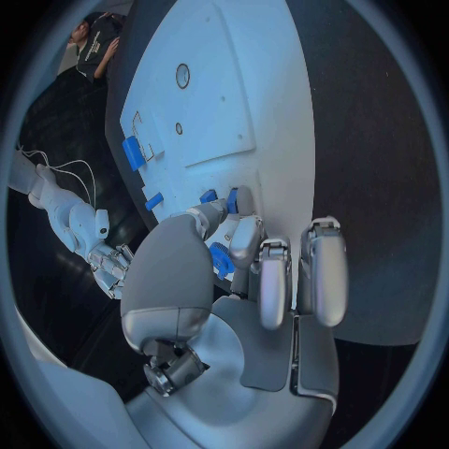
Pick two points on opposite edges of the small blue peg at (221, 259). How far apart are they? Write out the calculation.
True size ≈ 5.9 cm
Opposite edges: (215, 243), (227, 275)
Apparent size = √((227 − 215)² + (275 − 243)²) = 34 px
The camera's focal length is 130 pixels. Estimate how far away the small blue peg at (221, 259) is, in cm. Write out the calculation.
Depth = focal length × true size ÷ apparent size = 130 × 5.9 ÷ 34 = 22.6 cm
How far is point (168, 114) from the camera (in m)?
0.128
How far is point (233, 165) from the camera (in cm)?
12.7
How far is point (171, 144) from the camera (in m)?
0.160
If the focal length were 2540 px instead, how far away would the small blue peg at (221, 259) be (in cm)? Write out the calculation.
Depth = focal length × true size ÷ apparent size = 2540 × 5.9 ÷ 34 = 440.8 cm
